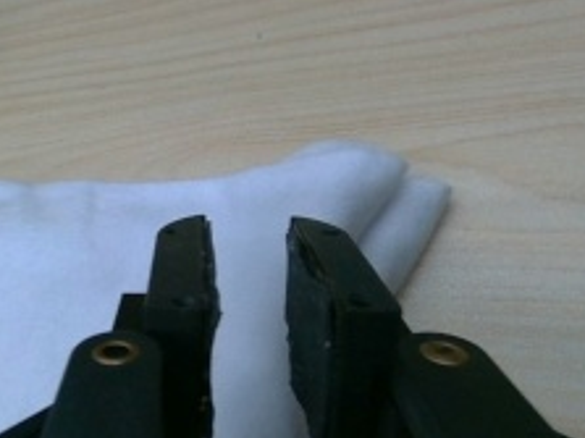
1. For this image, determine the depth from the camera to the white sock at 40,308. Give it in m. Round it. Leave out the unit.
0.15
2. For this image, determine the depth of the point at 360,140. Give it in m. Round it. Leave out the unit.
0.17
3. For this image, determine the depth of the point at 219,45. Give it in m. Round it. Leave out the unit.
0.20
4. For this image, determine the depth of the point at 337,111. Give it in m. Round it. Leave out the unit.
0.18
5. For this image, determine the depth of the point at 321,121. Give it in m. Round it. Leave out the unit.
0.18
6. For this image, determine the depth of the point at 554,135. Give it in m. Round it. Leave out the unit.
0.16
